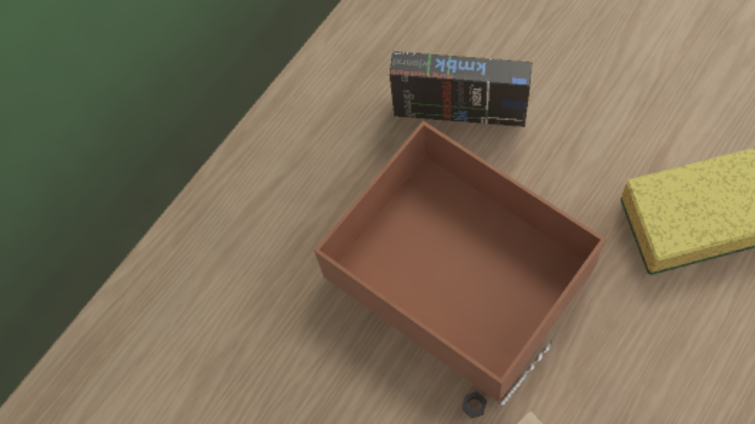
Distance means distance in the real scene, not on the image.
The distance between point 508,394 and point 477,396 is 0.9 inches.
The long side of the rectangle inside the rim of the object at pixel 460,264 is 6.2 inches.
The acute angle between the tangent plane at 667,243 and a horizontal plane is 0°.
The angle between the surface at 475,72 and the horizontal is 0°.
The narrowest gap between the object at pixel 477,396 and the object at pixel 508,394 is 0.3 inches.
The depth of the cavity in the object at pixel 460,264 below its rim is 2.1 inches.
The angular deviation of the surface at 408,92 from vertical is 0°.
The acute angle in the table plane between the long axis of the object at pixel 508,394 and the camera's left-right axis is 48°.
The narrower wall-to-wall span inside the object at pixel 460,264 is 4.9 inches.
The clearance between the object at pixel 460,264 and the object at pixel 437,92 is 1.2 inches.
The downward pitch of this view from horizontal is 66°.
